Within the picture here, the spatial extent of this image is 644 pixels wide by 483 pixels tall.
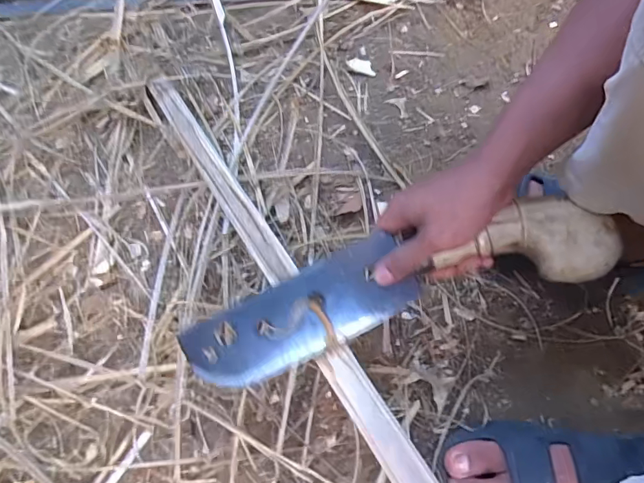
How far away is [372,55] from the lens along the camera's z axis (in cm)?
66.9

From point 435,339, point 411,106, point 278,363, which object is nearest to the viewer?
point 278,363

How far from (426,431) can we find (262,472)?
0.169m

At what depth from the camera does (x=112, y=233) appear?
21.65 inches

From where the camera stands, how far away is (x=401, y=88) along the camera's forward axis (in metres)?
0.640

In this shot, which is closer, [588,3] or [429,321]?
[588,3]

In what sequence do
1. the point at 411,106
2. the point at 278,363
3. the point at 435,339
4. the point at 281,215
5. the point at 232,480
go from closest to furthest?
1. the point at 278,363
2. the point at 232,480
3. the point at 435,339
4. the point at 281,215
5. the point at 411,106

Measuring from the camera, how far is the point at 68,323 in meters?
0.508

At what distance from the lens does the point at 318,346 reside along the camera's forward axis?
0.392 m

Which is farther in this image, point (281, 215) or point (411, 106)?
point (411, 106)

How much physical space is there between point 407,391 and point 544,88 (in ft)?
1.039

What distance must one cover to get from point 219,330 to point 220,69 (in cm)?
42.2

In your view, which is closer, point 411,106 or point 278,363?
point 278,363

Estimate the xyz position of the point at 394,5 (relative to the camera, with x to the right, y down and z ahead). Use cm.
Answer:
(11.2, -36.6, 70.0)

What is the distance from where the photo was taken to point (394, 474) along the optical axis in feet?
1.112

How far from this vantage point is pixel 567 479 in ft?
1.239

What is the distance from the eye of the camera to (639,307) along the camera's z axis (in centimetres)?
50.5

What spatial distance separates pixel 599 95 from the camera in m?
0.325

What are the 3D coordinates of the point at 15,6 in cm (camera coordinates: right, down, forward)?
(-48.8, -37.5, 72.2)

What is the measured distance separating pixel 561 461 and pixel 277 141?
470mm

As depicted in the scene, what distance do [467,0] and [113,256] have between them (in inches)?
25.21

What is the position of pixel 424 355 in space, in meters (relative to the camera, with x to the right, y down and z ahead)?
(0.111, 0.124, 0.490)

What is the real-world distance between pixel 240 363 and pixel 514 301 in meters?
0.310
